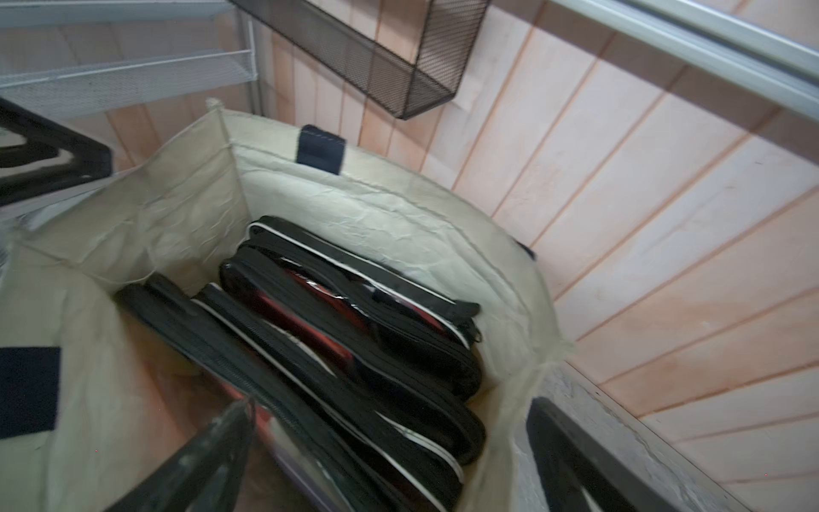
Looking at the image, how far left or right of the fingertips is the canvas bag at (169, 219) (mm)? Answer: Should be 184 millimetres left.
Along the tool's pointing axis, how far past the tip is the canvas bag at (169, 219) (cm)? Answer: 15 centimetres forward.
